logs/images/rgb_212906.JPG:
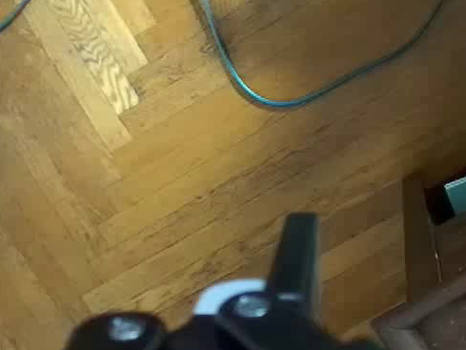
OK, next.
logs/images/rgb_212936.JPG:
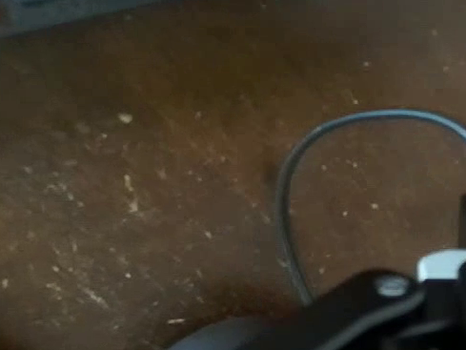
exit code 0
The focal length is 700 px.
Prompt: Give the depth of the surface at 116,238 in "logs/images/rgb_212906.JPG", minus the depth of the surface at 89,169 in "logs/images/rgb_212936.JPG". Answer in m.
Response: 1.25

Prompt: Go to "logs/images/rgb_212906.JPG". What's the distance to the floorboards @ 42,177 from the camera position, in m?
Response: 1.48

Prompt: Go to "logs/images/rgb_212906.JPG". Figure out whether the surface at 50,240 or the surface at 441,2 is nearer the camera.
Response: surface at 441,2

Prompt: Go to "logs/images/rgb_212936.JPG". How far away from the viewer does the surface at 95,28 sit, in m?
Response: 0.21

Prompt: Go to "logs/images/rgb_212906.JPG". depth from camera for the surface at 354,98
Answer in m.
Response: 1.32

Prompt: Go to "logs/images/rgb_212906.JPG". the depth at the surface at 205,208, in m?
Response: 1.43

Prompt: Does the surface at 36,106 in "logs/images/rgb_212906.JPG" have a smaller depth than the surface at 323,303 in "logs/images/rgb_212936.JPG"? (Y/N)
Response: N.

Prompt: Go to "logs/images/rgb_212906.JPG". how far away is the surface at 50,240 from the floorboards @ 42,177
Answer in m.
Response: 0.13

